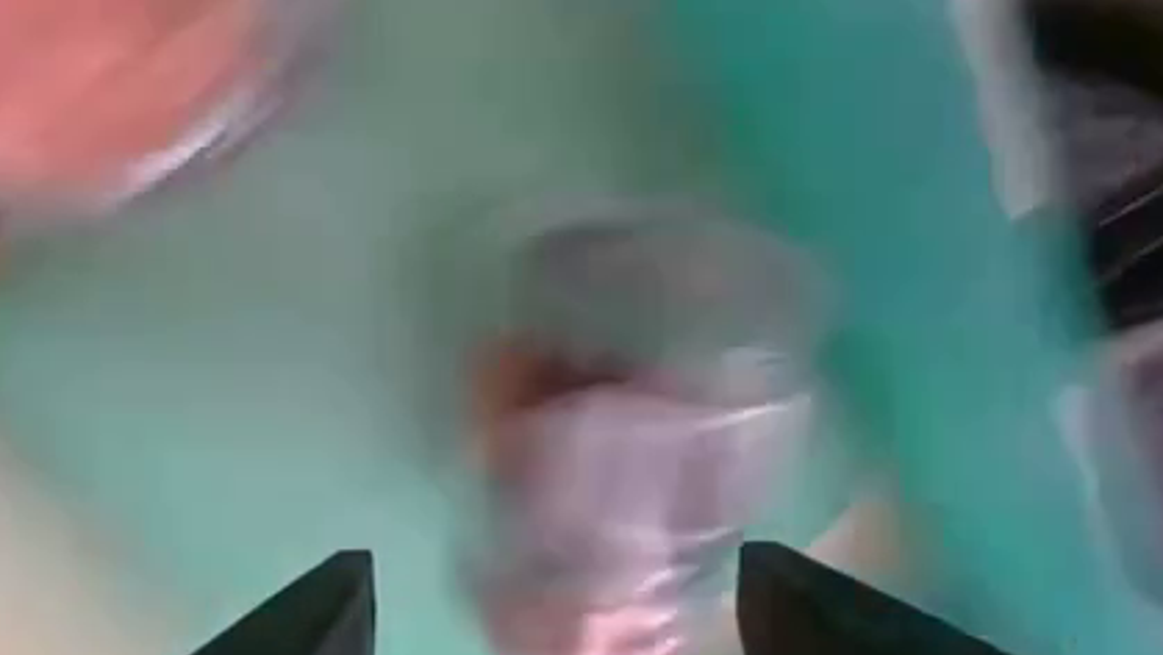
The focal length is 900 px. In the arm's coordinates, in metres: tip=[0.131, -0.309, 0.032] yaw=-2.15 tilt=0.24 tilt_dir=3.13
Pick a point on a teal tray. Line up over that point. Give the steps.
Teal tray: at (376, 426)
Spot straight below the gripper: (500, 437)
Offset right in the picture ≈ -0.019 m
Offset up in the picture ≈ 0.001 m
Picture right, in the arm's axes = (cos(yaw), sin(yaw)) = (cos(-2.15), sin(-2.15)) = (-0.547, -0.837)
Picture up, in the arm's axes = (-sin(yaw), cos(yaw)) = (0.837, -0.547)
Move = offset right × picture right + offset up × picture up = -0.019 × (-0.547, -0.837) + 0.001 × (0.837, -0.547) = (0.011, 0.015) m
New position = tip + move = (0.131, -0.309) + (0.011, 0.015) = (0.142, -0.294) m
Length of the move = √(0.011² + 0.015²) = 0.019 m
Lined up already (within 0.02 m)? 0.019 < 0.02, so yes
